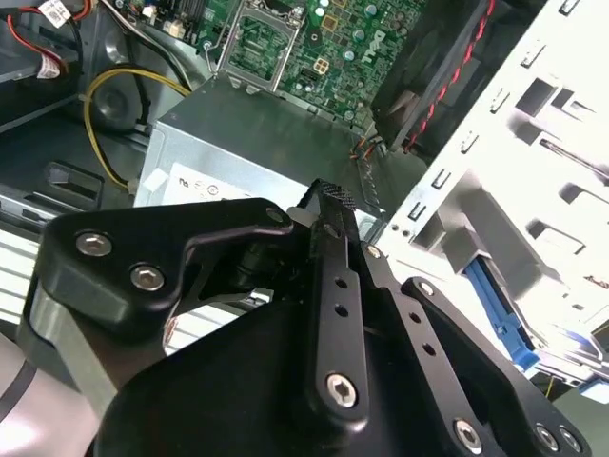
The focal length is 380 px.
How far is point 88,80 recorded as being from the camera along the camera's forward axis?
32.8 centimetres

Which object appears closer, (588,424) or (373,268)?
(373,268)

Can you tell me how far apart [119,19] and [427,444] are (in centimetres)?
34.7

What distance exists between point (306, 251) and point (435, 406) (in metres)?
0.055

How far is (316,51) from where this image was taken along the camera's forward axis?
30.6cm

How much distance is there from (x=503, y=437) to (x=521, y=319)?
26.4 cm

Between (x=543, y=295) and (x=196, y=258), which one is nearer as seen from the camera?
(x=196, y=258)

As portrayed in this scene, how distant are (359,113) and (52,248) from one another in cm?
29.8

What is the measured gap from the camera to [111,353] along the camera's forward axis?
6.5cm

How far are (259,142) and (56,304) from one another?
0.181 m

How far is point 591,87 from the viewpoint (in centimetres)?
32.2

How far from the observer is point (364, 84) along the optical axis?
0.318m

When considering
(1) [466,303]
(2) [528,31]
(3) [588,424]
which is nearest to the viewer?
(2) [528,31]

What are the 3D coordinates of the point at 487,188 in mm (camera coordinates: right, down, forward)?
(187, -38, 379)

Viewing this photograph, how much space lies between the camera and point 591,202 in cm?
37.1

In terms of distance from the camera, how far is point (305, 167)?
23.8 cm

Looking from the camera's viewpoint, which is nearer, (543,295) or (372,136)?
(543,295)

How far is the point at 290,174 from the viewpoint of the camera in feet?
0.720

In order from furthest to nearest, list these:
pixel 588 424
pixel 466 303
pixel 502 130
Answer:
pixel 588 424, pixel 466 303, pixel 502 130

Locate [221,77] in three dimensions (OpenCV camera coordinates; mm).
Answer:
(-65, -119, 299)

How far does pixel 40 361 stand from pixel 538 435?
0.104 m

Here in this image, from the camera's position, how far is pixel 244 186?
0.218 metres

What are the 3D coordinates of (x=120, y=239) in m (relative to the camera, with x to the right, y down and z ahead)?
(-0.037, 0.003, 0.077)
